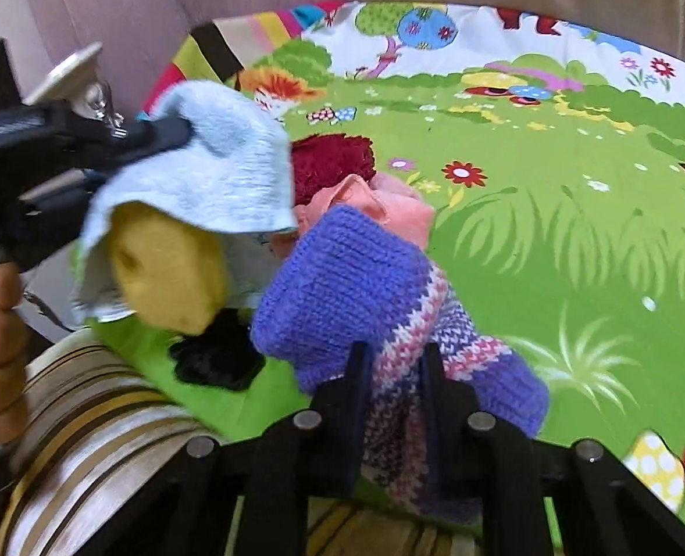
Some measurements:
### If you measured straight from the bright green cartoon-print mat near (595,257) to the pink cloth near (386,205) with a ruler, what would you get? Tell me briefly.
It's about 0.159 m.

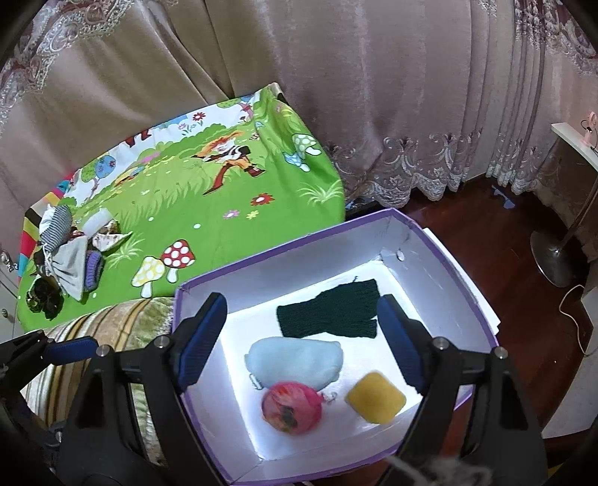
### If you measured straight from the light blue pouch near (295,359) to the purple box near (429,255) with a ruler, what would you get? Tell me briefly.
It's about 0.210 m.

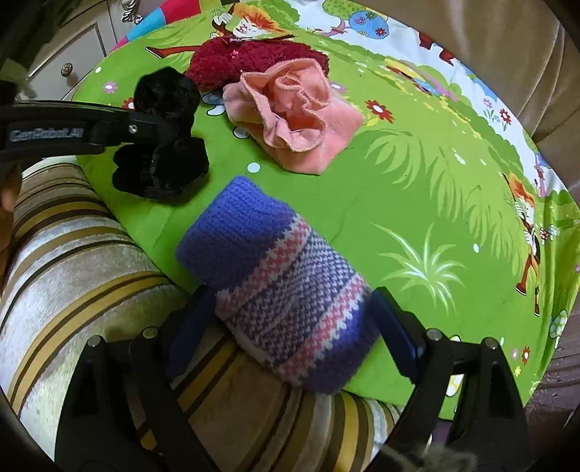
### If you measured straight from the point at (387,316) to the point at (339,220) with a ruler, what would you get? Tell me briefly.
It's about 0.085 m.

